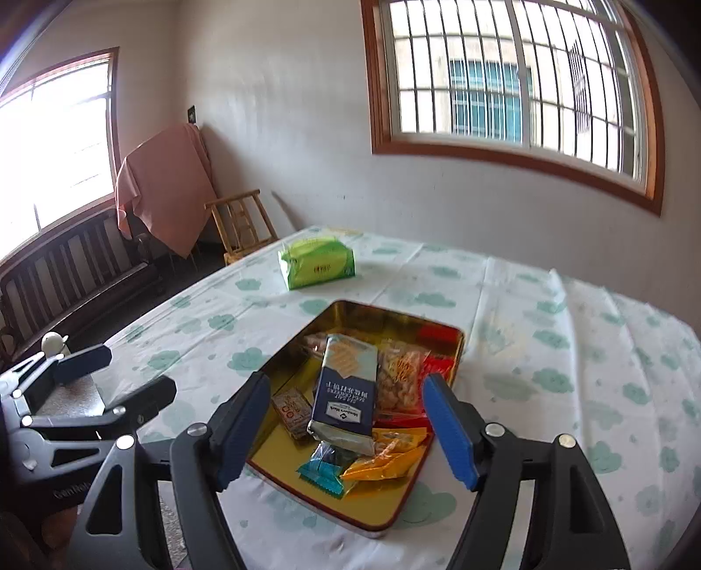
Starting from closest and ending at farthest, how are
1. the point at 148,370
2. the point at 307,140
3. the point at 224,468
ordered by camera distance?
the point at 224,468, the point at 148,370, the point at 307,140

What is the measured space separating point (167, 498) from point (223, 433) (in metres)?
0.223

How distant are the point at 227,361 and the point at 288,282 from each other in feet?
0.645

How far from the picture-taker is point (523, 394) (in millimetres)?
256

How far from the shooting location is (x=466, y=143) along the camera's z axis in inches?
39.17

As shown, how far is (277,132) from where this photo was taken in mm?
1460

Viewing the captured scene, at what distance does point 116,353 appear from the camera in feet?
1.141

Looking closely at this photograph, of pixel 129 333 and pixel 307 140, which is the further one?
pixel 307 140

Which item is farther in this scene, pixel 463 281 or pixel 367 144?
pixel 367 144

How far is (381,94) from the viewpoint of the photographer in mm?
1062

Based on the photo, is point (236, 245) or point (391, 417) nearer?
point (391, 417)

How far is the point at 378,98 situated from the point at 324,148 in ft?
1.443

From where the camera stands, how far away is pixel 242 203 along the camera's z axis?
161.1 centimetres

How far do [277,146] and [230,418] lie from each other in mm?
1834

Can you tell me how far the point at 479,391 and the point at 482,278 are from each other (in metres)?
0.295

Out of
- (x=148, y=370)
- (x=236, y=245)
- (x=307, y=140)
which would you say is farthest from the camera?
(x=236, y=245)

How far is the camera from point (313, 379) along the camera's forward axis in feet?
1.018

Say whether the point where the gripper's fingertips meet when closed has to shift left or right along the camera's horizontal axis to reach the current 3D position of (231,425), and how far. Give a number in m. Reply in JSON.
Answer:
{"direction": "left", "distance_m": 0.039}

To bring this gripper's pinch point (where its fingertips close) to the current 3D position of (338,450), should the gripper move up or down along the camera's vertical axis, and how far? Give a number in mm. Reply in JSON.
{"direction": "down", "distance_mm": 88}

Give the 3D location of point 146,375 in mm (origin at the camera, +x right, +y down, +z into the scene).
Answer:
(-297, 108, 311)

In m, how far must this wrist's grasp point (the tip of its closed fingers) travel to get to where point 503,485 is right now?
0.090

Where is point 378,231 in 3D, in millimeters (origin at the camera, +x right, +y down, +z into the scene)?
(184, -397, 1450)

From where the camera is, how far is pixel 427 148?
3.555 ft

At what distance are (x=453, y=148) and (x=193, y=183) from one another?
77.32 inches

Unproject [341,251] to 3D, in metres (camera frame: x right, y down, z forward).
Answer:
(-0.008, -0.099, 0.502)

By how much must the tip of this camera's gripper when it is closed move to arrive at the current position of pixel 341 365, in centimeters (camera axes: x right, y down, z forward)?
(-0.5, 2.2, 12.2)

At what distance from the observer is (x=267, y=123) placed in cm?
145.9
